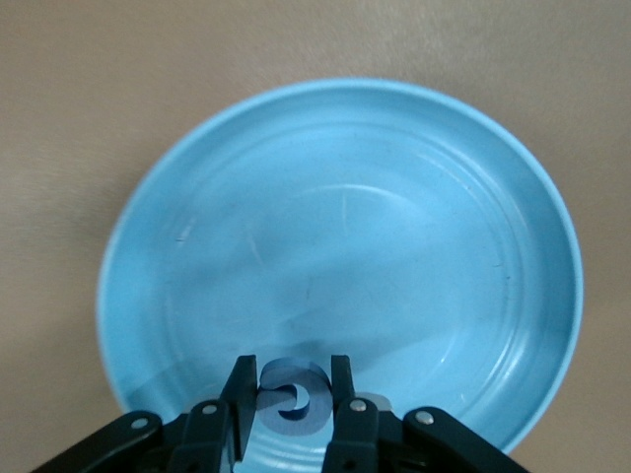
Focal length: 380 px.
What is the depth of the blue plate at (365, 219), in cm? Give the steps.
Physical size ~ 18.3 cm
Edges: (113, 235), (581, 277)
Apparent size = sqrt((581 - 113)**2 + (277 - 235)**2) = 470 px
Distance = focal length * physical size / apparent size = 380 * 18.3 / 470 = 14.8 cm
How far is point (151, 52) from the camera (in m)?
0.149
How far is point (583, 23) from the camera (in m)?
0.153
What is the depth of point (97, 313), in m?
0.176
